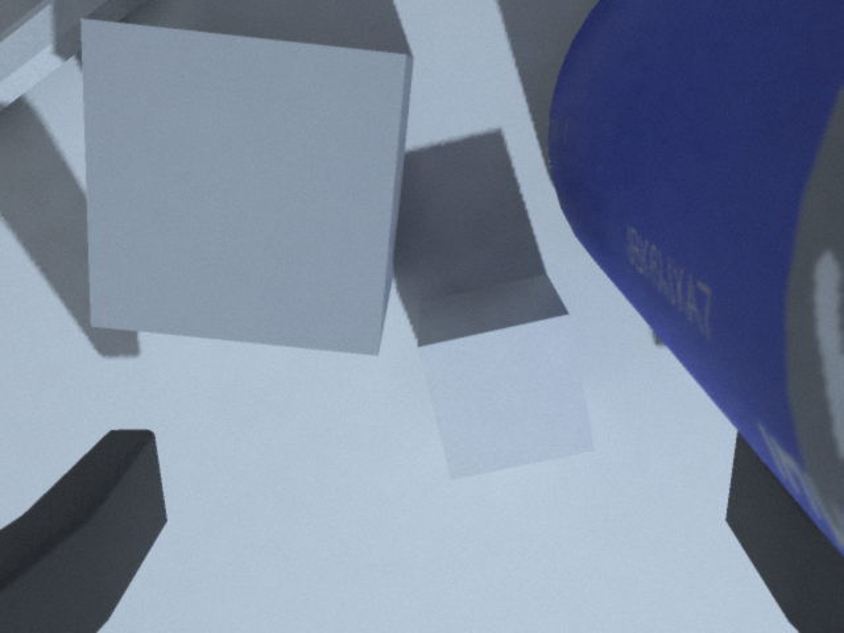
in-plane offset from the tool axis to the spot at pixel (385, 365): 0.011 meters left and 0.011 meters up
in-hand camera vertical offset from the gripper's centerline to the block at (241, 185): 0.053 meters up
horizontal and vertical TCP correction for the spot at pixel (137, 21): 0.054 meters left and 0.075 meters up
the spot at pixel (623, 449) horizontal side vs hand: right
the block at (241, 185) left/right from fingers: 0.027 meters left
